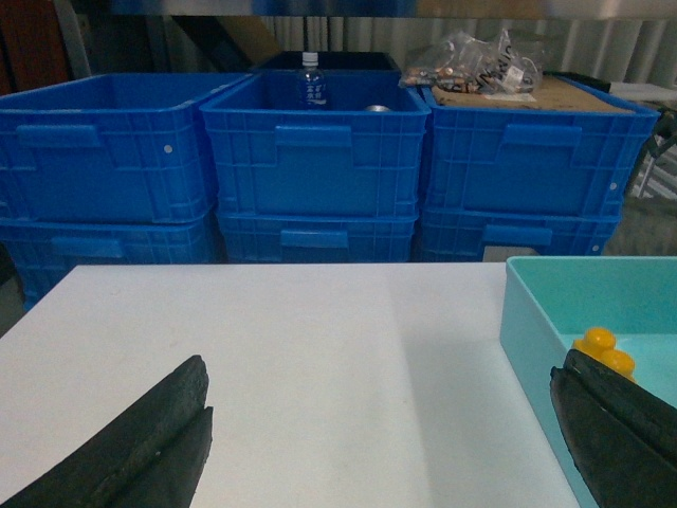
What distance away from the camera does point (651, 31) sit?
1.879m

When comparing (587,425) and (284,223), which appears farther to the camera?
(284,223)

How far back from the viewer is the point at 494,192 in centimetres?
65.3

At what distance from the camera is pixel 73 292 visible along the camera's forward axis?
55.3cm

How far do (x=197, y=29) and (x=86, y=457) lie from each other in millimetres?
1458

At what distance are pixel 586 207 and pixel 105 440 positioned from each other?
0.720 m

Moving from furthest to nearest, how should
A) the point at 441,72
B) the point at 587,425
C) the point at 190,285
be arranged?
the point at 441,72 → the point at 190,285 → the point at 587,425

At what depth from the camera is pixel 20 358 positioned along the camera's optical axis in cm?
45.2

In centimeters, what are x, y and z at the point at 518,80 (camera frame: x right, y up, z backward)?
(30.7, 33.1, -76.6)

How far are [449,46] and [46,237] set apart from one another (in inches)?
28.71

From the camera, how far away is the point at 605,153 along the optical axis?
0.612 metres

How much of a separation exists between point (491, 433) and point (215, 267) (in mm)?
420

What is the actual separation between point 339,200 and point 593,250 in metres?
0.419

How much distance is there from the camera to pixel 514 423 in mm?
380

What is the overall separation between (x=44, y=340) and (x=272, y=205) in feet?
1.073

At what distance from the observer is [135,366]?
1.457 ft

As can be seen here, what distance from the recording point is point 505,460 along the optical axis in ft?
1.144

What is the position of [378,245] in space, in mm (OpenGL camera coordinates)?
(46, 30, -663)

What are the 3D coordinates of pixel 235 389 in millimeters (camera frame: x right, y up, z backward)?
(-110, -123, -416)

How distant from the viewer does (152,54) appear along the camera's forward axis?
113.5cm

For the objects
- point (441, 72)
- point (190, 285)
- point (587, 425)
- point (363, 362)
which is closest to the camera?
point (587, 425)

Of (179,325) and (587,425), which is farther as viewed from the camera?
(179,325)

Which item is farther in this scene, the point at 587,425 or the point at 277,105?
the point at 277,105
